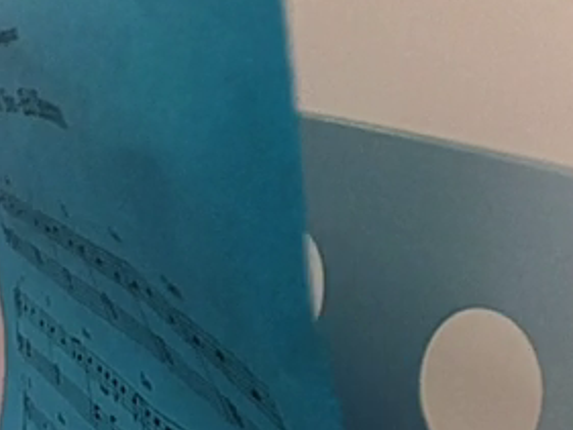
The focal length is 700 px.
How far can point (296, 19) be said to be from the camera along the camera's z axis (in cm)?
61.5

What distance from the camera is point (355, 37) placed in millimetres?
570

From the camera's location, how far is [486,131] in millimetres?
494

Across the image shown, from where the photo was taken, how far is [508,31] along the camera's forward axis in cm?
48.4

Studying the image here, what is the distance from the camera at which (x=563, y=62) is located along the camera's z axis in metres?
0.456
